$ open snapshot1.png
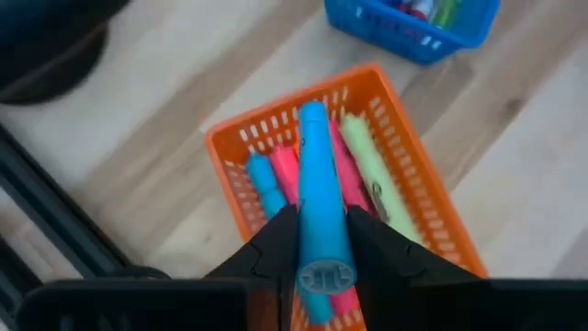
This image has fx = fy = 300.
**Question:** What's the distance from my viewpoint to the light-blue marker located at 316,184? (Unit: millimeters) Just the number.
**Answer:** 109

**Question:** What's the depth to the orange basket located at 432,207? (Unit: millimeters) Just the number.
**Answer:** 180

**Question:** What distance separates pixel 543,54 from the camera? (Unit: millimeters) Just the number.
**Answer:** 239

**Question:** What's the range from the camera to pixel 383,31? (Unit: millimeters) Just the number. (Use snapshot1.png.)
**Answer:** 211

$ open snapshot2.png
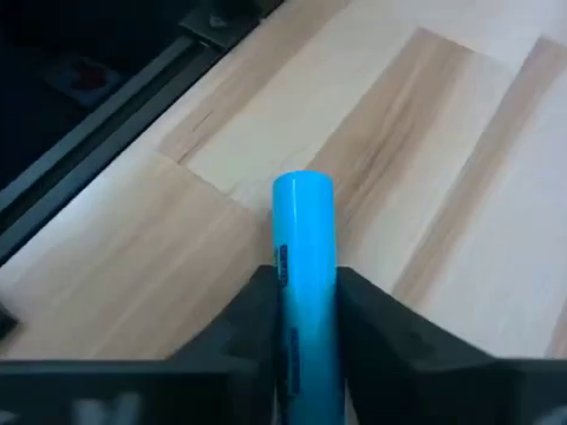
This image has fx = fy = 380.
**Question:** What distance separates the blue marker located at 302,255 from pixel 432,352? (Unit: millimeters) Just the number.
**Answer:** 41

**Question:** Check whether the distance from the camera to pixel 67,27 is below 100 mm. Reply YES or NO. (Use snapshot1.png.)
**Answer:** NO

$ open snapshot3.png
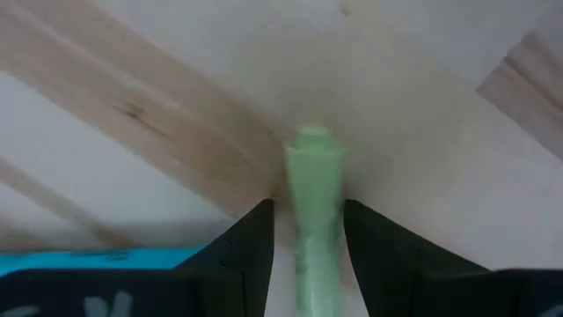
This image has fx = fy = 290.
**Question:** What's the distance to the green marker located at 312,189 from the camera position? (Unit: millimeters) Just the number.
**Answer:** 105

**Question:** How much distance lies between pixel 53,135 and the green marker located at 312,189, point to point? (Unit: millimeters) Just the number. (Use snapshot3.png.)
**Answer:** 107

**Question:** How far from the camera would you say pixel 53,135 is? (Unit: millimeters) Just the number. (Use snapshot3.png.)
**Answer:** 115

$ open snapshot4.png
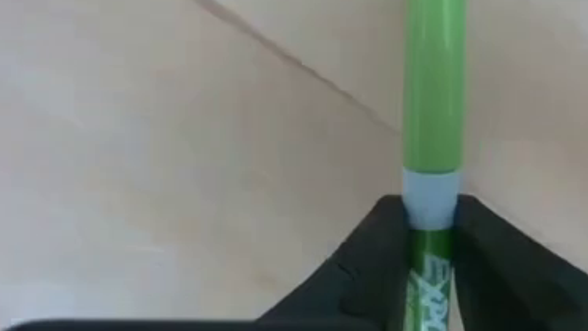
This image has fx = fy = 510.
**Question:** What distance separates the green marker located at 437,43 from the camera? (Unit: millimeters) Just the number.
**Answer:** 84

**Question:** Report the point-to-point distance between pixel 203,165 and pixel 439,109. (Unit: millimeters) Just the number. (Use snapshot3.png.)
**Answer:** 91

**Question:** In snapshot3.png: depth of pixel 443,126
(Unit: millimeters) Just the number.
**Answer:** 102

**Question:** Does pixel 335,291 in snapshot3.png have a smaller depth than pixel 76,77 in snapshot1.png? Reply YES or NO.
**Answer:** YES

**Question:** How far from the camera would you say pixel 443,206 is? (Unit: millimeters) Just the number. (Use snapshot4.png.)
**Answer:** 92

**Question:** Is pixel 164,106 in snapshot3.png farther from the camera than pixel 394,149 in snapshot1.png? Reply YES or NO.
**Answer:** NO

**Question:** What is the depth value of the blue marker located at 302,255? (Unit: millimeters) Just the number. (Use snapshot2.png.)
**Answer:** 95

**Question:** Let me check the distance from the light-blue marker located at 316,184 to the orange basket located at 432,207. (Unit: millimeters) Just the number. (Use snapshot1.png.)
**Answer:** 105

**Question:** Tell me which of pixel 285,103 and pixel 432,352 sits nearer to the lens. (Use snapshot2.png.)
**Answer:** pixel 432,352

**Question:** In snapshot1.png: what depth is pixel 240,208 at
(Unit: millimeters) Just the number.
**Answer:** 170

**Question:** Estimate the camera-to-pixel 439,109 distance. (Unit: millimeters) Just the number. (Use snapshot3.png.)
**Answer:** 101

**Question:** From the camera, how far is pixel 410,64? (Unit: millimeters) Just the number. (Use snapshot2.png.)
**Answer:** 137

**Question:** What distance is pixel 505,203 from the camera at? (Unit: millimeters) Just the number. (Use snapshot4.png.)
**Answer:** 118

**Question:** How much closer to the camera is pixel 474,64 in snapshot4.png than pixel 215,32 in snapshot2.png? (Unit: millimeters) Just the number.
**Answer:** 27

